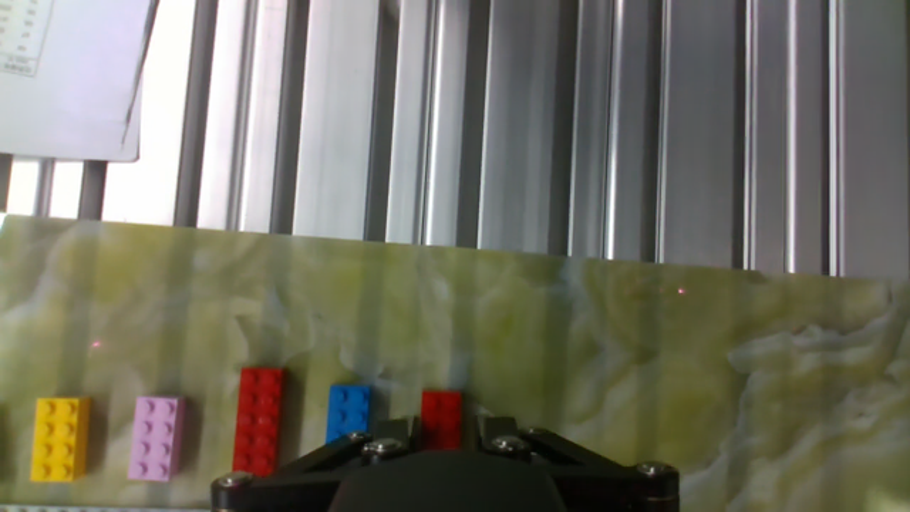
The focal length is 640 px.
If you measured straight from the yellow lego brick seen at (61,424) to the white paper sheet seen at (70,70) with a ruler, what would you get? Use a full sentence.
The Euclidean distance from the yellow lego brick seen at (61,424) to the white paper sheet seen at (70,70) measures 144 millimetres.
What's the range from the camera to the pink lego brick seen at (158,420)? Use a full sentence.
The camera's distance to the pink lego brick seen at (158,420) comes out to 249 millimetres.
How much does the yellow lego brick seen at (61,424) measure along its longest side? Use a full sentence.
Along its longest axis, the yellow lego brick seen at (61,424) measures 31 millimetres.
